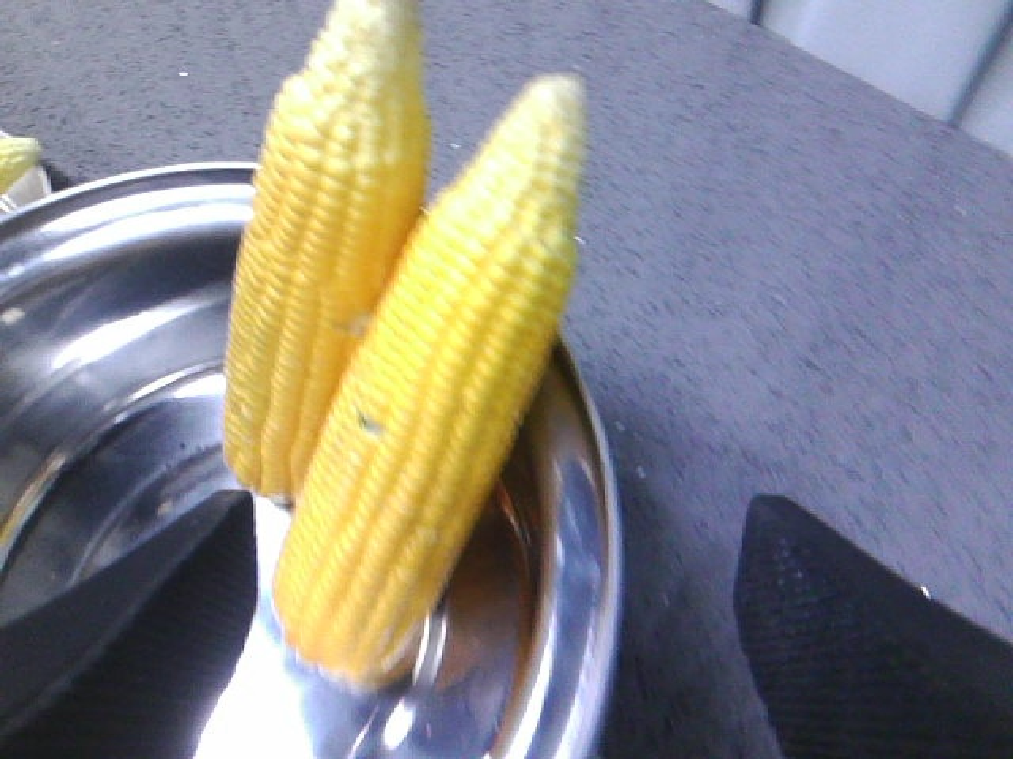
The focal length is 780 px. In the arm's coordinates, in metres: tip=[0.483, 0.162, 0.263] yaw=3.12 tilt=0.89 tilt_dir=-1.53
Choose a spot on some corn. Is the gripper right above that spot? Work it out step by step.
Corn: at (445, 372)
Where the gripper would land: (525, 643)
Gap right in the picture ≈ -0.017 m
Gap up in the picture ≈ 0.053 m
Picture right, in the arm's axes = (cos(yaw), sin(yaw)) = (cos(3.12), sin(3.12)) = (-1.000, 0.022)
Picture up, in the arm's axes = (-sin(yaw), cos(yaw)) = (-0.022, -1.000)
Move = gap right · picture right + gap up · picture up = -0.017 · (-1.000, 0.022) + 0.053 · (-0.022, -1.000) = (0.016, -0.053) m
Target = tip + move = (0.483, 0.162) + (0.016, -0.053) = (0.499, 0.109) m
Length of the move = √(0.016² + (-0.053)²) = 0.055 m
Lined up (within 0.02 m)? 0.055 ≥ 0.02, so no
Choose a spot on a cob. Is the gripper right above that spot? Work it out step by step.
Cob: at (19, 151)
Where the gripper would land: (525, 643)
Gap right in the picture ≈ -0.256 m
Gap up in the picture ≈ 0.250 m
Picture right, in the arm's axes = (cos(yaw), sin(yaw)) = (cos(3.12), sin(3.12)) = (-1.000, 0.022)
Picture up, in the arm's axes = (-sin(yaw), cos(yaw)) = (-0.022, -1.000)
Move = gap right · picture right + gap up · picture up = -0.256 · (-1.000, 0.022) + 0.250 · (-0.022, -1.000) = (0.251, -0.256) m
Target = tip + move = (0.483, 0.162) + (0.251, -0.256) = (0.734, -0.094) m
Length of the move = √(0.251² + (-0.256)²) = 0.359 m
Lined up (within 0.02 m)? 0.359 ≥ 0.02, so no
